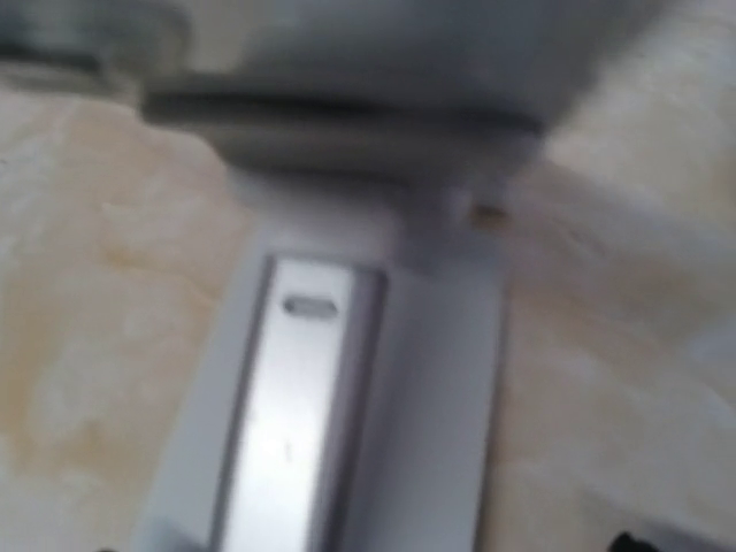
How far from the camera would you say point (520, 352) is? Give it in cm. Format: JSON
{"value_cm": 13.6}
Identify whichever of point (598, 474) and point (17, 107) lies farther from the camera. Format: JSON
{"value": "point (17, 107)"}
Between point (246, 223) and point (17, 107), how far is it? Give it in cm. Format: JSON
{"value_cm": 13.1}
